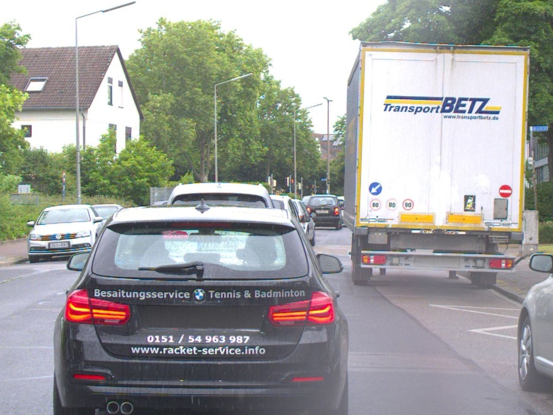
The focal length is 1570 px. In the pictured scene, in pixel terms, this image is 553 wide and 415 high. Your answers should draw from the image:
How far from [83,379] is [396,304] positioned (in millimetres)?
13600

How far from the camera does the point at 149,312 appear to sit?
8.58 meters

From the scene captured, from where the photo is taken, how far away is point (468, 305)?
877 inches

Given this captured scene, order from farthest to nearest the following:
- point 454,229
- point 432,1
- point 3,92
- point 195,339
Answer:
point 3,92 → point 432,1 → point 454,229 → point 195,339

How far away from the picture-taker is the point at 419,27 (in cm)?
5935

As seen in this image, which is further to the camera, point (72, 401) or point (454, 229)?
point (454, 229)

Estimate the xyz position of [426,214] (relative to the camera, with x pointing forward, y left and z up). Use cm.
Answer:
(2383, -226, -10)

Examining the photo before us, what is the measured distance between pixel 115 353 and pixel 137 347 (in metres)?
0.13

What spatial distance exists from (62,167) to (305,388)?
70930 millimetres

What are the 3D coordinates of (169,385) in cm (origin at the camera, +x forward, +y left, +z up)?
(855, 58, -97)

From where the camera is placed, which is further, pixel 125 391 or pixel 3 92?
pixel 3 92

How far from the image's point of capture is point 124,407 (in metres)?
8.52

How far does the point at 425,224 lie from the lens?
2379 cm

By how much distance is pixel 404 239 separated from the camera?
23.9 metres

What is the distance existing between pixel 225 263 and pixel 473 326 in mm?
10156

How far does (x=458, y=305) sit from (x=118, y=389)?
46.5 feet

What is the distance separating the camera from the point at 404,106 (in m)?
23.8

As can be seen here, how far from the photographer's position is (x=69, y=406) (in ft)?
28.1

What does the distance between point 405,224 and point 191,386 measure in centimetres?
1550

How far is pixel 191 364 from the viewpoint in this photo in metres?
8.58

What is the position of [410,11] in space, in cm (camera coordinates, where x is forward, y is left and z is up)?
(5709, -486, 706)

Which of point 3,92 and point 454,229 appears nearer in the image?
point 454,229

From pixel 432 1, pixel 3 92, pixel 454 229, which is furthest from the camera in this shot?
pixel 3 92
